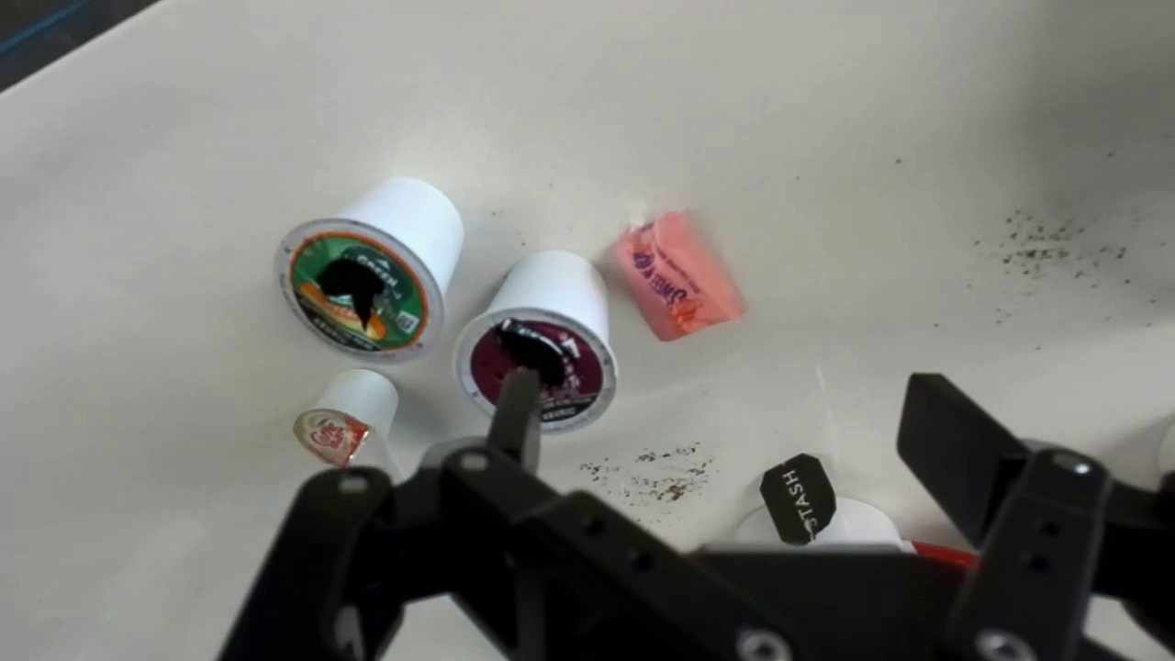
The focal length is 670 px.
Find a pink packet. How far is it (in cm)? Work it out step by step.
Pixel: (679, 275)
Opposite edges: (634, 303), (716, 255)
Size in the image = √((716 - 634)² + (303 - 255)²) = 95 px
Physical size ≈ 3.2 cm
Depth = focal length · physical size / size in the image = 670 · 3.2 / 95 = 22.6 cm
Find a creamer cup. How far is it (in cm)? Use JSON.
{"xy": [363, 399], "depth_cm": 25.7}
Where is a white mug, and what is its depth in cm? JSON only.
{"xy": [863, 526], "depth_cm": 27.6}
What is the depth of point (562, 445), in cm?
28.5
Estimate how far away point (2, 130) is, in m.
0.23
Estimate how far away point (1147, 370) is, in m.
0.23
